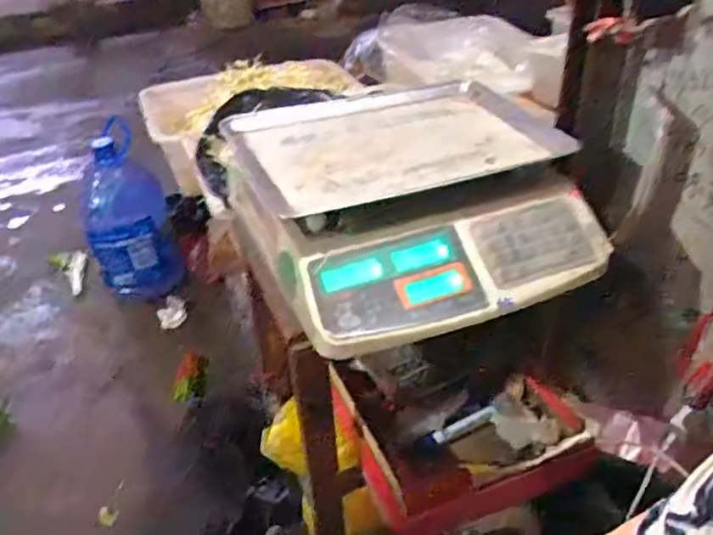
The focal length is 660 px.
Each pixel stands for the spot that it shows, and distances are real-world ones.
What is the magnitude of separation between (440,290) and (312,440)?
0.345m

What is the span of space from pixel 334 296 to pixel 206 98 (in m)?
0.721

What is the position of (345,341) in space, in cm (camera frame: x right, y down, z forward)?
(-1.0, 6.5, 57.5)

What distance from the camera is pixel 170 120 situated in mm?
1229

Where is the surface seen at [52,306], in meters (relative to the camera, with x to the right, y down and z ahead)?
(-0.712, 0.092, 1.548)

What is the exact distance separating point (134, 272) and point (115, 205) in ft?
0.526

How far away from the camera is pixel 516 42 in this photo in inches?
53.60

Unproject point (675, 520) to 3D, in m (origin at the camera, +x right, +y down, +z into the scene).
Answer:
(0.144, 0.115, 0.299)

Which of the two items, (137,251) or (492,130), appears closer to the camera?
(492,130)

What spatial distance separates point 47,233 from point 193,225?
21.93 inches

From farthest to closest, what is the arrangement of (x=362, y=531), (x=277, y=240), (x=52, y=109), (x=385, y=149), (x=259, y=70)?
(x=52, y=109) > (x=259, y=70) > (x=362, y=531) > (x=385, y=149) > (x=277, y=240)

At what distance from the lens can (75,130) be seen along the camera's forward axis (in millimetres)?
2230

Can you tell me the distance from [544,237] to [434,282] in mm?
135

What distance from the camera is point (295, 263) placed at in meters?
0.606

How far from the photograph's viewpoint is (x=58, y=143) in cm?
216.2

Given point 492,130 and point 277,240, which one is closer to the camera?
point 277,240

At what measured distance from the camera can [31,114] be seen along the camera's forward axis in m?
2.288

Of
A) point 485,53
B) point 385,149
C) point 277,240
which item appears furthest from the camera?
point 485,53

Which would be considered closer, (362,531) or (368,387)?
(368,387)

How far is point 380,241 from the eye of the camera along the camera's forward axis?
0.622 meters

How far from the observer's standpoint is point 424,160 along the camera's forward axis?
0.697 meters

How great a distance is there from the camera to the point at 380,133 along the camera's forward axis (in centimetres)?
75.7

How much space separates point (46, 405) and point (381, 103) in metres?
0.976
